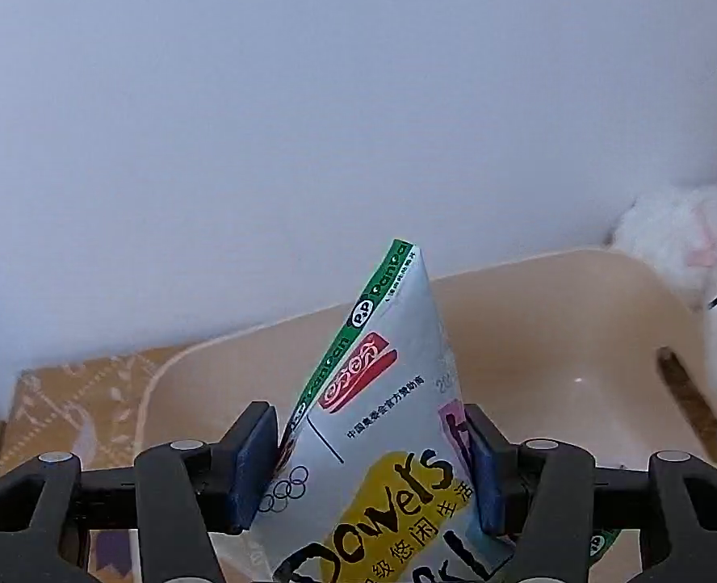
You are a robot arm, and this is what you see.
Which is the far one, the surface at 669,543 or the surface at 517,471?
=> surface at 517,471
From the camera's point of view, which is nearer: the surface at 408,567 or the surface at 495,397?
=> surface at 408,567
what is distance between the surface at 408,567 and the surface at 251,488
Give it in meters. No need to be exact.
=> 0.04
